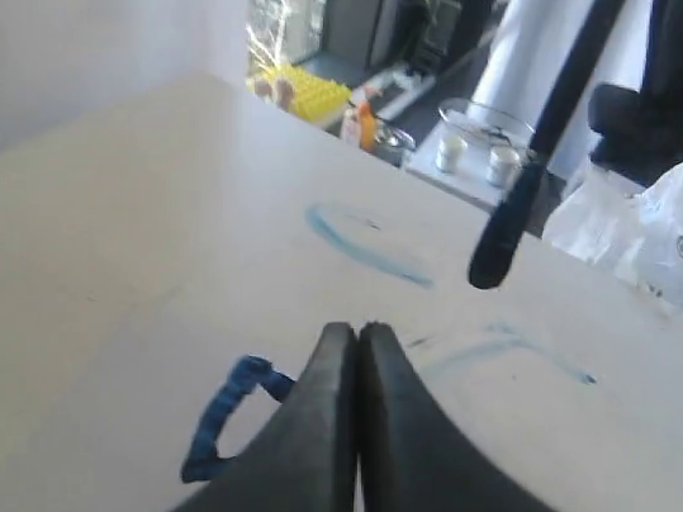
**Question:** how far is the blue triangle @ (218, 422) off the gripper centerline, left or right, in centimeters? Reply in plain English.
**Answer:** The arm's lateral step to align the jaws with the blue triangle @ (218, 422) is 9.8 centimeters to the left.

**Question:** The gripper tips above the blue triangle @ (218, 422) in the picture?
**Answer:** Yes.

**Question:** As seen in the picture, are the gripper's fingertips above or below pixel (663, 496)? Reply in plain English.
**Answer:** In the picture, the gripper's fingertips are above pixel (663, 496).

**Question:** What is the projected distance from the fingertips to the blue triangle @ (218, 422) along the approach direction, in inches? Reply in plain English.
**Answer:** In the gripper's forward direction, the gap from the tips to the blue triangle @ (218, 422) measures 10.7 inches.

